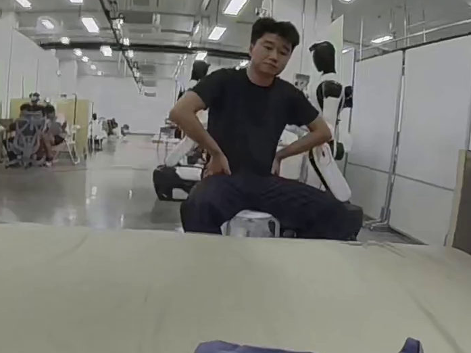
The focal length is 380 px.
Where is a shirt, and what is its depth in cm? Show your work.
Location: (248, 114)
Edge pixels: (202, 79), (278, 141)
Apparent size = √((278 - 202)² + (141 - 79)²) = 98 px
Physical size ≈ 42.7 cm
Distance from the camera = focal length · physical size / apparent size = 380 · 42.7 / 98 = 165.6 cm
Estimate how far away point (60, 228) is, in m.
1.163
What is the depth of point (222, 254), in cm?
103.9
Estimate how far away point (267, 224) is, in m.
1.662
